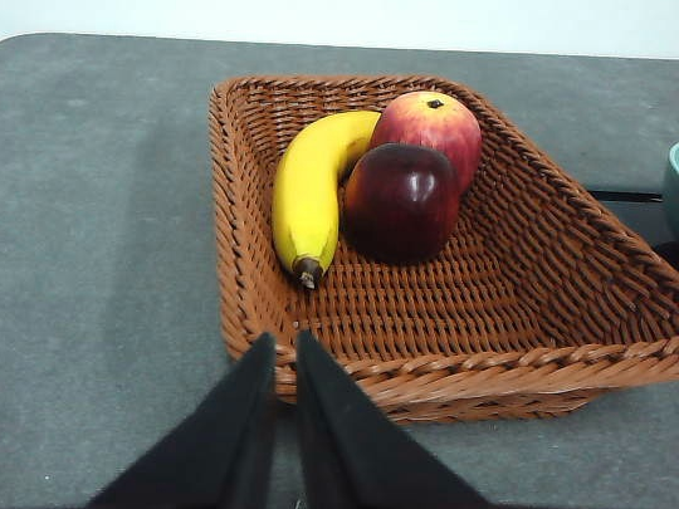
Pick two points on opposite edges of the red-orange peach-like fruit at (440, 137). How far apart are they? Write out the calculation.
True span ≈ 6.4 cm
Edge pixels: (386, 108), (478, 158)
Span in the image = √((478 − 386)² + (158 − 108)²) = 105 px
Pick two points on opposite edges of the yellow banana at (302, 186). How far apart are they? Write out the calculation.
True span ≈ 4.0 cm
Edge pixels: (274, 178), (338, 198)
Span in the image = √((338 − 274)² + (198 − 178)²) = 67 px
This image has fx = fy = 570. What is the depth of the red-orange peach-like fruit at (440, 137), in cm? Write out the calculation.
Depth = focal length × true span ÷ span in the image = 570 × 6.4 ÷ 105 = 34.7 cm
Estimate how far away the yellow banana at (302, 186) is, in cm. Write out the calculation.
Depth = focal length × true span ÷ span in the image = 570 × 4.0 ÷ 67 = 34.0 cm
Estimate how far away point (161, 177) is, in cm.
41.1
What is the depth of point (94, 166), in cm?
41.8
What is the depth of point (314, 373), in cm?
10.0
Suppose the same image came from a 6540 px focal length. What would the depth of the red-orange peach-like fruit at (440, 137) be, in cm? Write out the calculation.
Depth = focal length × true span ÷ span in the image = 6540 × 6.4 ÷ 105 = 398.6 cm
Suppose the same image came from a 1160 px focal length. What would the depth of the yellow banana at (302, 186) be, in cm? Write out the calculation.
Depth = focal length × true span ÷ span in the image = 1160 × 4.0 ÷ 67 = 69.3 cm
